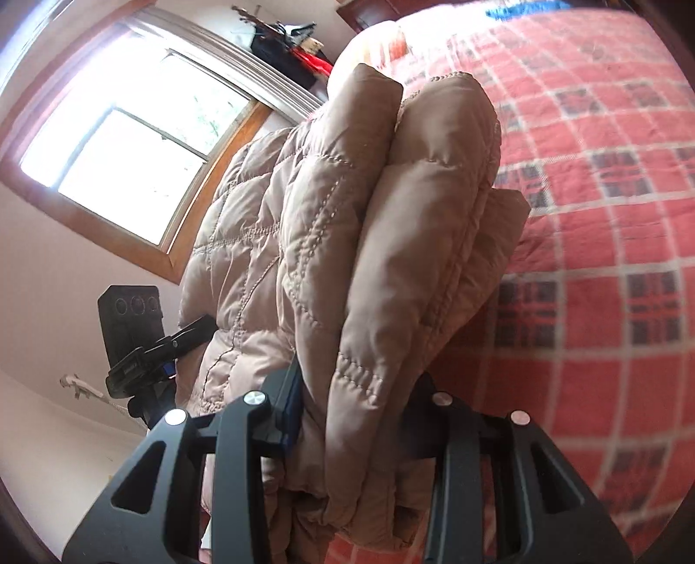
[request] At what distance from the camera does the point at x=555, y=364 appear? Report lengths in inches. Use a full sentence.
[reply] The camera depth at the point at x=555, y=364 is 4.0 in.
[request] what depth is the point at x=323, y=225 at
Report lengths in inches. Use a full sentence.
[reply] The point at x=323, y=225 lies at roughly 3.4 in from the camera.
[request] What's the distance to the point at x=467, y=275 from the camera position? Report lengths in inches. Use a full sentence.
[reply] The camera is separated from the point at x=467, y=275 by 3.3 in.
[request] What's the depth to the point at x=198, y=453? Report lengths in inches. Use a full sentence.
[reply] The point at x=198, y=453 lies at roughly 2.5 in from the camera.
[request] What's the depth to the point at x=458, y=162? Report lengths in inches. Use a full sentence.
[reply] From the viewpoint of this photo, the point at x=458, y=162 is 2.8 in away.
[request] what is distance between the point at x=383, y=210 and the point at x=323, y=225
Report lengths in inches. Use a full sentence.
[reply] The 3D distance between the point at x=383, y=210 and the point at x=323, y=225 comes to 0.8 in.
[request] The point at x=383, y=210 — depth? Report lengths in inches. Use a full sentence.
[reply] The point at x=383, y=210 lies at roughly 3.2 in from the camera.
